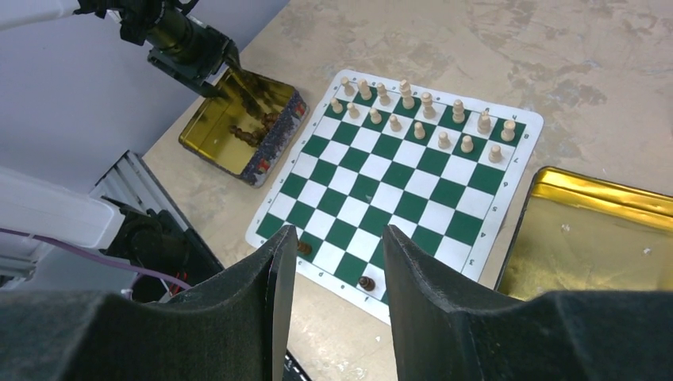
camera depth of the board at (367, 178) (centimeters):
50.7
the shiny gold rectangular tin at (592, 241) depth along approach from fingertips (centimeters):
11.8
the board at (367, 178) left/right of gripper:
right
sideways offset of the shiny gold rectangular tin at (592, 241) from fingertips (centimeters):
28.3 to the right
